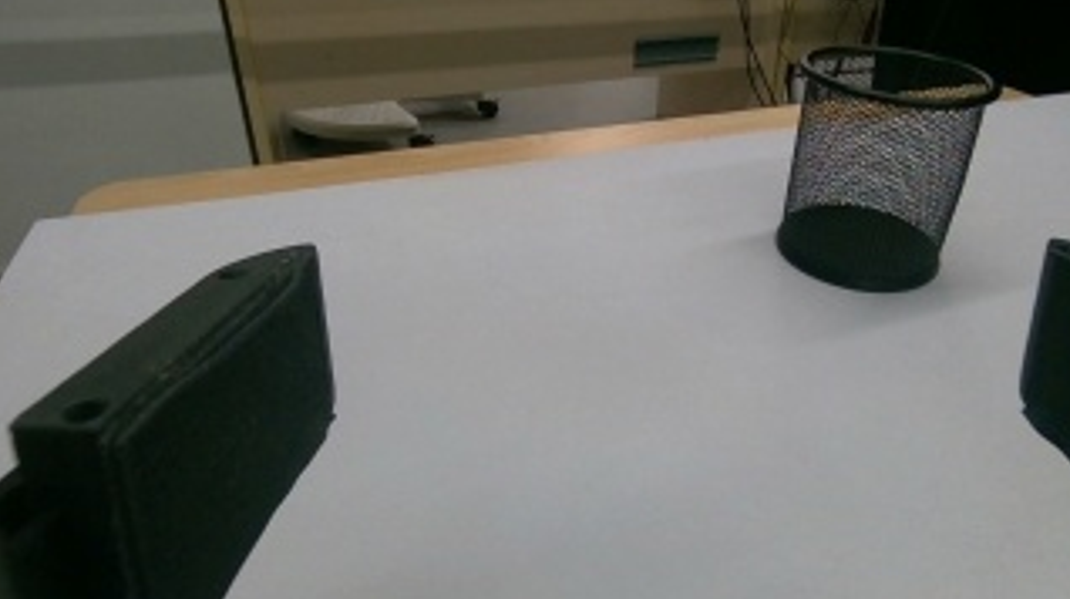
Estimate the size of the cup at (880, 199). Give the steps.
Actual span ≈ 12.5 cm
Opposite edges: (868, 291), (902, 51)
Span in pixels = sqrt((902 - 868)^2 + (291 - 51)^2) = 242 px
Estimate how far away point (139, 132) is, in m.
1.299
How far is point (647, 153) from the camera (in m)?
0.498
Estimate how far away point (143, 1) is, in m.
1.211
